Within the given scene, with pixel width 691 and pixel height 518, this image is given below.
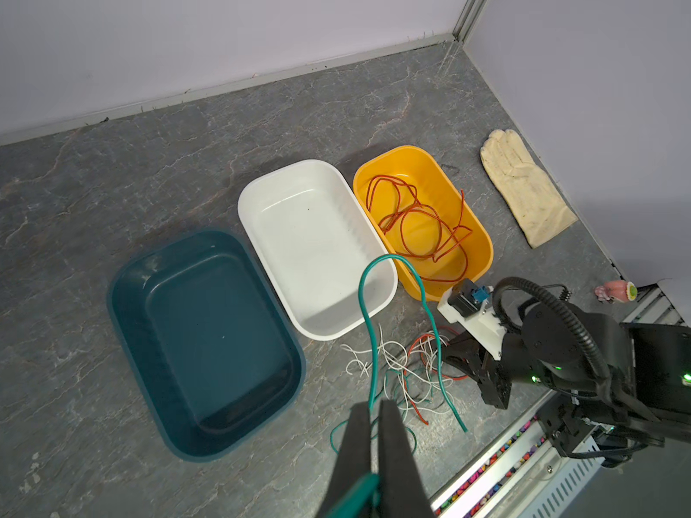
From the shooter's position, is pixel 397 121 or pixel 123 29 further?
pixel 397 121

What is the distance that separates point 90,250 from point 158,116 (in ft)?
0.760

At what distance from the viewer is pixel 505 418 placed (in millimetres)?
447

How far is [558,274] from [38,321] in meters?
0.823

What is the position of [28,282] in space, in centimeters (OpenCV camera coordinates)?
(-41.3, 2.9, 41.7)

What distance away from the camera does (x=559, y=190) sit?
2.099ft

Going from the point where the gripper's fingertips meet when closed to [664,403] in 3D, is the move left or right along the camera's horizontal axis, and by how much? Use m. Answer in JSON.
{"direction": "right", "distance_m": 0.267}

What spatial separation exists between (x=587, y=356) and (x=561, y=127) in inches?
23.24

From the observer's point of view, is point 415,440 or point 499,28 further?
point 499,28

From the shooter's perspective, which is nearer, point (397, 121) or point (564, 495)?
point (564, 495)

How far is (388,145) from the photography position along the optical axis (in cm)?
57.1

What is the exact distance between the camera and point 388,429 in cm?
7.7

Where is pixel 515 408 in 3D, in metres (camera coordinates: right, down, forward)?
(0.278, 0.227, 0.454)

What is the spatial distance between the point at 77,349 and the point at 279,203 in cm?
31.6

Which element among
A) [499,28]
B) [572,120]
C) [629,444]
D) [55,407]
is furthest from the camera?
[499,28]

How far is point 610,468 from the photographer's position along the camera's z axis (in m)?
0.446

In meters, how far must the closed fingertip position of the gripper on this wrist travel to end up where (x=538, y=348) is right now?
0.238

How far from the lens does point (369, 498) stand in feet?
0.198

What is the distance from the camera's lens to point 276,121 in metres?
0.548

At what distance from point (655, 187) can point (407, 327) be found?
532mm

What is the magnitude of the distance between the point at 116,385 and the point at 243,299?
175 millimetres

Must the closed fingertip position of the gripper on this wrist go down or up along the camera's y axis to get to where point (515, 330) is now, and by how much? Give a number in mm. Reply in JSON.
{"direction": "down", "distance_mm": 29}

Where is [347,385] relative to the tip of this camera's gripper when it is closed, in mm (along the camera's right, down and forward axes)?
(-1, 124, 336)

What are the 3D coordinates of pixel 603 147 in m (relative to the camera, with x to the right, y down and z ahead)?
(0.527, -0.213, 0.548)

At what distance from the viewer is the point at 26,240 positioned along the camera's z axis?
0.432 m

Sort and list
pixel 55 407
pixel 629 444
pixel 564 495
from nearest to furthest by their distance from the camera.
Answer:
pixel 55 407
pixel 564 495
pixel 629 444

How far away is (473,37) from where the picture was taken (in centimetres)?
71.9
